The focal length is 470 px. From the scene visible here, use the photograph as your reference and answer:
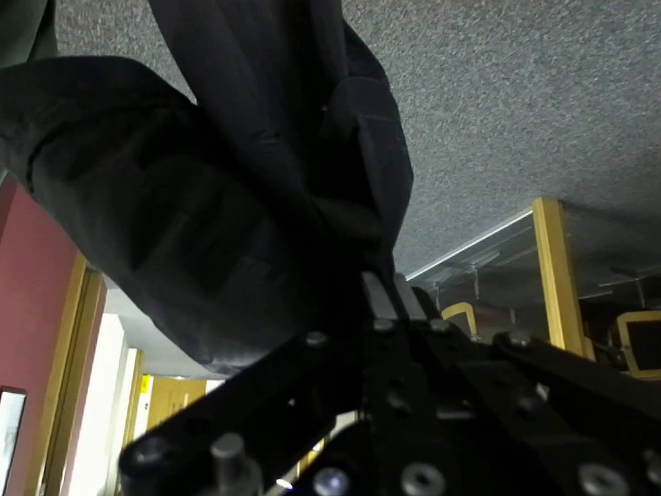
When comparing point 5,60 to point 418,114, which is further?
point 418,114

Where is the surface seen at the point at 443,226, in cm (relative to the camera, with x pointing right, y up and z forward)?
(78.3, 14.7, 335.8)

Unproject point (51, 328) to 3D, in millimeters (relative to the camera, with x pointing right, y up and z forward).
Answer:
(-1841, -536, 2981)

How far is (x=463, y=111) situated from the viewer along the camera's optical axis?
6.994 ft

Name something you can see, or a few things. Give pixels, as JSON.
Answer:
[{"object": "dark cloth", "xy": [245, 207]}]

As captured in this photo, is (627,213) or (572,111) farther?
(627,213)

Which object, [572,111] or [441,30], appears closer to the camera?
[441,30]

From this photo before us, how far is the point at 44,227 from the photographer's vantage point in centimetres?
250.9

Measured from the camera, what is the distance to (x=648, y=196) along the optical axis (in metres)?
2.909

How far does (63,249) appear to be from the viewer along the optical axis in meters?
2.984

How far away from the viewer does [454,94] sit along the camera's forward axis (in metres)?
2.018

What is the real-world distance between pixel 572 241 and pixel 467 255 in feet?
2.373

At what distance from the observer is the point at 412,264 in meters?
4.129

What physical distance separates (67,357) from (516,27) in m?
3.269

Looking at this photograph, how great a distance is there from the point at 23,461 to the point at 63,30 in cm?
230.5

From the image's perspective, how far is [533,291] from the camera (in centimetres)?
363.2

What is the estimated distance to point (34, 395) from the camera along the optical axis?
2772mm

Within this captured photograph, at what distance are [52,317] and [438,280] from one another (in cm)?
314.9
